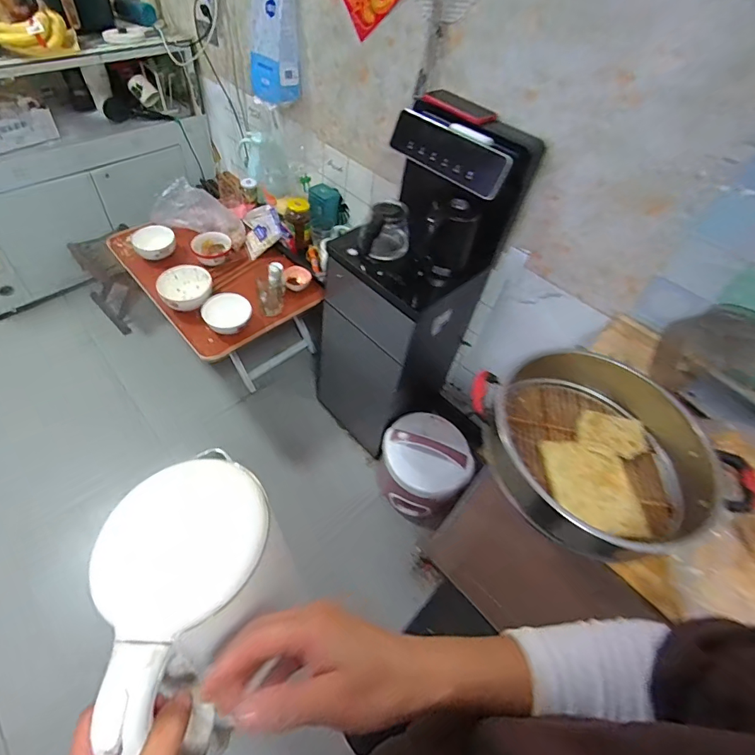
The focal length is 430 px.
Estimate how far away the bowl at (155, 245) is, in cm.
138.3
